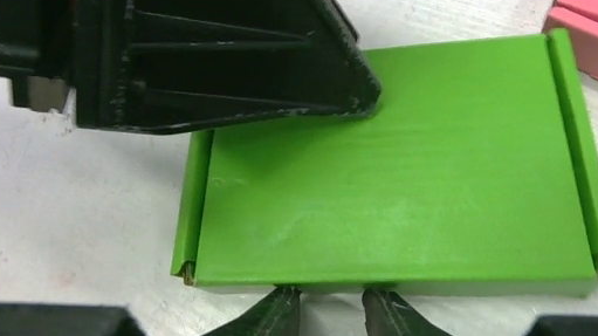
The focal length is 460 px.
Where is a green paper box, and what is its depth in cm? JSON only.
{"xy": [467, 190], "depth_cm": 13.4}
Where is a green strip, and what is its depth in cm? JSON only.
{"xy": [591, 187], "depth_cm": 12.8}
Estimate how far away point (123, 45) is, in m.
0.100
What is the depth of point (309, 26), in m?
0.123
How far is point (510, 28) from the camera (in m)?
0.184
